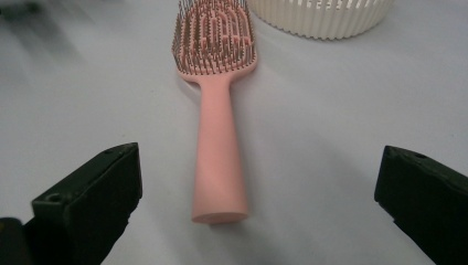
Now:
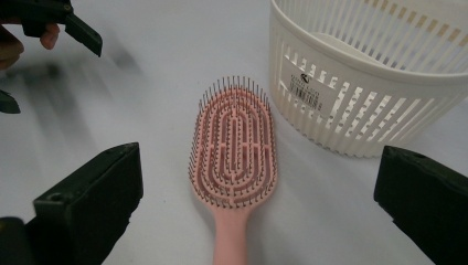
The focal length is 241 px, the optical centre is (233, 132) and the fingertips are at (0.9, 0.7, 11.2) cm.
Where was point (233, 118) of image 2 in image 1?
[213, 18]
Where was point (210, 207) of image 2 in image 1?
[193, 77]
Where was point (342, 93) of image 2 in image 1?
out of view
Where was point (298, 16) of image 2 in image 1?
out of view
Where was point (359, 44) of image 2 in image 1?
out of view
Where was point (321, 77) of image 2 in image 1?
out of view
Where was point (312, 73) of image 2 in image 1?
out of view
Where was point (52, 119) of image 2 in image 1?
[39, 46]
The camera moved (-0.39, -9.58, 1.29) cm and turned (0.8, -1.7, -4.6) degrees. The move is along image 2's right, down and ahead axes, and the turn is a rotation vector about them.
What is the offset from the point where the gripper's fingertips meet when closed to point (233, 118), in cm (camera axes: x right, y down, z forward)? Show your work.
In image 1: (213, 18)
Lens distortion: small
With the camera's turn undone = (213, 18) rotated by (-0.8, 1.7, 4.6) degrees = (229, 21)
Shift in y = 21 − 118 = -97 px
Pixels from centre = 21 − 132 = -111 px
Depth = (focal length × move down − pixels from centre × move ahead) / shift = (241 × (-9.58) − (-111) × 1.29) / (-97) = (-2308.78 − (-143.19)) / (-97) = -2165.59 / (-97) = 22.3 cm
Right of the camera = (x − centre x) × depth / focal length = (233 − 233) × 22.3 / 241 = 0.0 cm
Down from the camera = (y − centre y) × depth / focal length = (118 − 132) × 22.3 / 241 = -1.3 cm
From the fingertips = (right, down, depth) − fingertips = (0.0, -1.3, 22.3) − (0.9, 0.7, 11.2) = (-0.9, -2.0, 11.1) cm
If I closed now, would that point be between the fingertips? no
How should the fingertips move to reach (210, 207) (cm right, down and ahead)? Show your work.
In image 1: (193, 77)
Lens distortion: small
With the camera's turn undone = (193, 77) rotated by (-0.8, 1.7, 4.6) degrees = (205, 78)
Shift in y = 78 − 207 = -129 px
Pixels from centre = 78 − 132 = -54 px
Depth = (focal length × move down − pixels from centre × move ahead) / shift = (241 × (-9.58) − (-54) × 1.29) / (-129) = (-2308.78 − (-69.66)) / (-129) = -2239.12 / (-129) = 17.4 cm
Right of the camera = (x − centre x) × depth / focal length = (210 − 233) × 17.4 / 241 = -1.7 cm
Down from the camera = (y − centre y) × depth / focal length = (207 − 132) × 17.4 / 241 = 5.4 cm
From the fingertips = (right, down, depth) − fingertips = (-1.7, 5.4, 17.4) − (0.9, 0.7, 11.2) = (-2.6, 4.7, 6.2) cm
If I closed now, would that point be between the fingertips? no
